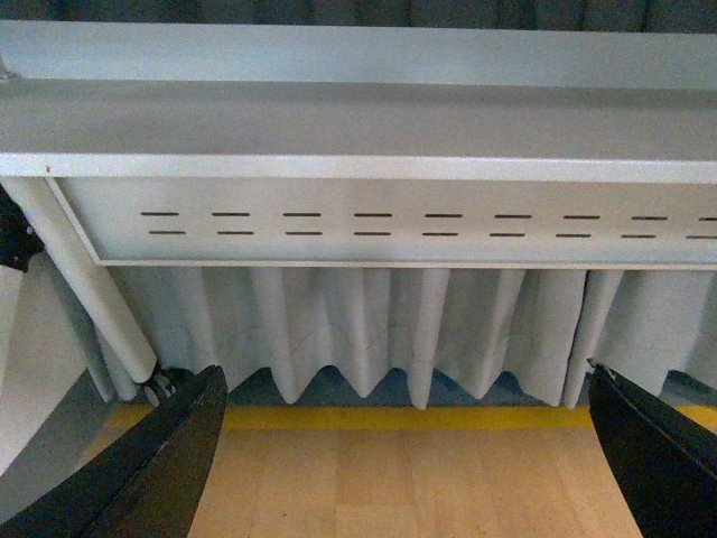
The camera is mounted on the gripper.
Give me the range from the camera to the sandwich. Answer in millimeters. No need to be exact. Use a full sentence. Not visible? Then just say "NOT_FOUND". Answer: NOT_FOUND
At which pixel can you see the slanted white round post, and how far away, in millimeters? Not visible? Then just say "NOT_FOUND". Answer: column 94, row 291, 588 millimeters
Tell me if the spot at column 357, row 328 is beyond 430 millimeters from the camera. Answer: yes
distance the spot at column 474, row 506 and the spot at column 654, row 283
Answer in millimeters. No need to be exact. Use a full sentence. Answer: The actual distance between the spot at column 474, row 506 and the spot at column 654, row 283 is close to 443 millimeters.
